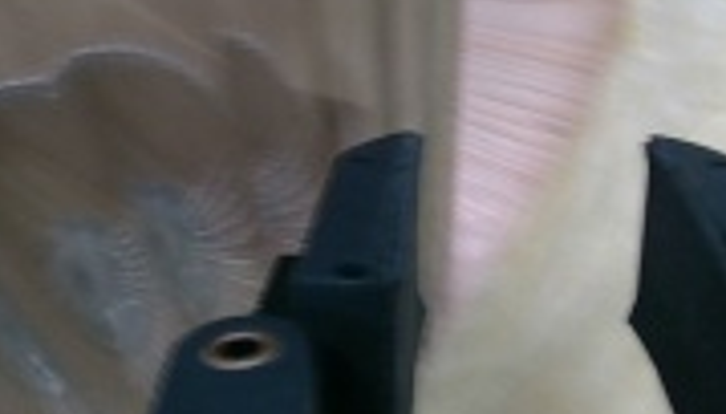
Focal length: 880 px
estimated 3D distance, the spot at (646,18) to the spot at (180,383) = 22.8 centimetres
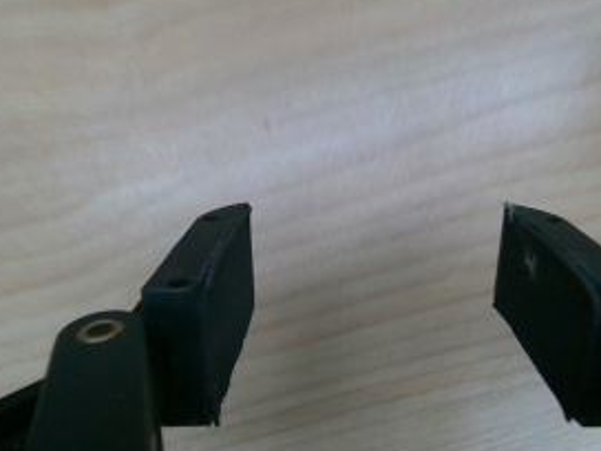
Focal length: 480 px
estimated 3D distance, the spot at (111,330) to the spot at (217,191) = 7.5 centimetres
